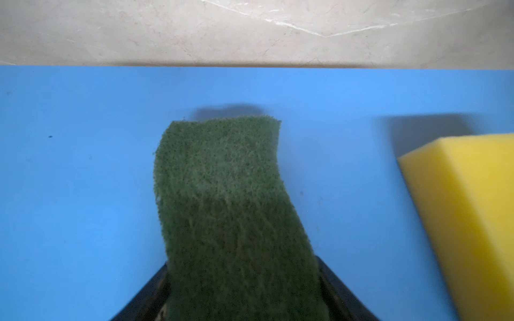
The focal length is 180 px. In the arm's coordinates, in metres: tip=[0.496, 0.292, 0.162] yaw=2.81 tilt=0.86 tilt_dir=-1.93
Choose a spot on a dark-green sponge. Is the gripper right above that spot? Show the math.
Dark-green sponge: at (243, 268)
Going straight down, the gripper lands at: (243, 263)
Error right in the image ≈ -0.001 m
Error up in the image ≈ 0.000 m
Image right, in the arm's axes = (cos(yaw), sin(yaw)) = (cos(2.81), sin(2.81)) = (-0.946, 0.326)
Image up, in the arm's axes = (-sin(yaw), cos(yaw)) = (-0.326, -0.946)
Move = error right · image right + error up · image up = -0.001 · (-0.946, 0.326) + 0.000 · (-0.326, -0.946) = (0.001, 0.000) m
New position = tip + move = (0.496, 0.292) + (0.001, 0.000) = (0.497, 0.292) m
Length of the move = √(0.001² + 0.000²) = 0.001 m
Lined up (within 0.02 m)? 0.001 < 0.02, so yes
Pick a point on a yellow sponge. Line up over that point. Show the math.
Yellow sponge: at (457, 172)
Going straight down, the gripper lands at: (243, 263)
Error right in the image ≈ 0.111 m
Error up in the image ≈ 0.041 m
Image right, in the arm's axes = (cos(yaw), sin(yaw)) = (cos(2.81), sin(2.81)) = (-0.946, 0.326)
Image up, in the arm's axes = (-sin(yaw), cos(yaw)) = (-0.326, -0.946)
Move = error right · image right + error up · image up = 0.111 · (-0.946, 0.326) + 0.041 · (-0.326, -0.946) = (-0.118, -0.003) m
New position = tip + move = (0.496, 0.292) + (-0.118, -0.003) = (0.378, 0.289) m
Length of the move = √((-0.118)² + (-0.003)²) = 0.118 m
Already lined up (within 0.02 m)? 0.118 ≥ 0.02, so no
